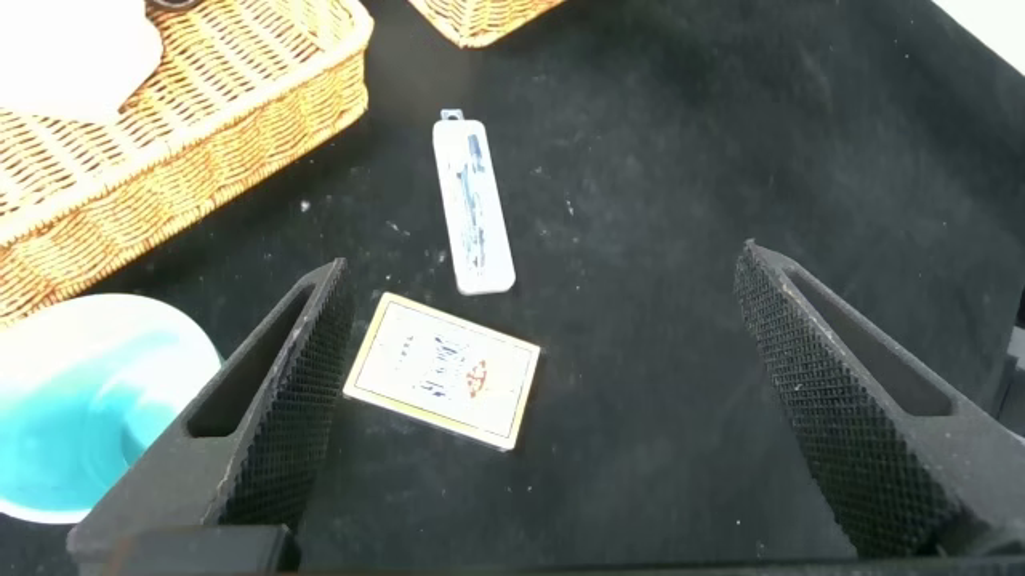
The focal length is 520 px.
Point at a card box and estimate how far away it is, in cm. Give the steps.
Position in the image: (444, 372)
Edges: (362, 342), (527, 399)
Size in the image = √((527 - 362)² + (399 - 342)²) = 175 px
Actual size ≈ 9.7 cm
Distance = focal length × actual size / size in the image = 520 × 9.7 / 175 = 28.8 cm
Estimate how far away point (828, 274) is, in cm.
40.5
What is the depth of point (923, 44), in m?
0.549
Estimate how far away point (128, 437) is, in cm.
25.4
